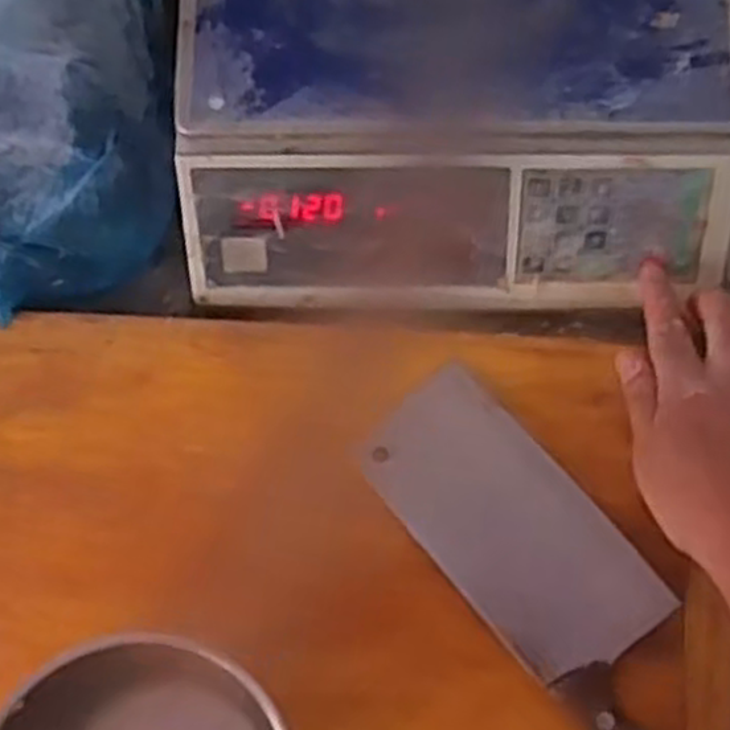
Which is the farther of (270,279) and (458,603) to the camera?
(270,279)

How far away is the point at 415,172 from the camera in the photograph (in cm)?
55.9

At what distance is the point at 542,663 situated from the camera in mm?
542

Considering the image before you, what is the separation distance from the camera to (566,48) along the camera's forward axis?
21.27 inches

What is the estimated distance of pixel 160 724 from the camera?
551 millimetres

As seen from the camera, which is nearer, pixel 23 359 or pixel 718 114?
pixel 718 114

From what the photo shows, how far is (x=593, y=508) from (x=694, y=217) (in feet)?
0.61

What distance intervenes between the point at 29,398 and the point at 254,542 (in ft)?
0.54

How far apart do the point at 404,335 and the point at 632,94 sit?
19.0cm

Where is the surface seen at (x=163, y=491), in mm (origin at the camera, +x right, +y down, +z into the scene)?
(-119, 75, 576)

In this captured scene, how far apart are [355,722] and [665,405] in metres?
0.25

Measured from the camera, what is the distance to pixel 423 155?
55.2 centimetres

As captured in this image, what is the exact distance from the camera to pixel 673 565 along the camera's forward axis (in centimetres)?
54.1

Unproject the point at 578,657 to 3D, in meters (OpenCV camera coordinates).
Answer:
(0.121, 0.165, 0.539)

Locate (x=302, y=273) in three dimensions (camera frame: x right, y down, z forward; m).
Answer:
(-0.039, -0.058, 0.610)

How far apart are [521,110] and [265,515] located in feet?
0.90

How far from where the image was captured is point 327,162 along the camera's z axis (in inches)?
22.18

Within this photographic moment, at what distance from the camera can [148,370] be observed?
0.59 m

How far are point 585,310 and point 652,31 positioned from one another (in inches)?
6.83

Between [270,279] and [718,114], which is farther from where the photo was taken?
[270,279]

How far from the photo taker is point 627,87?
53.8cm
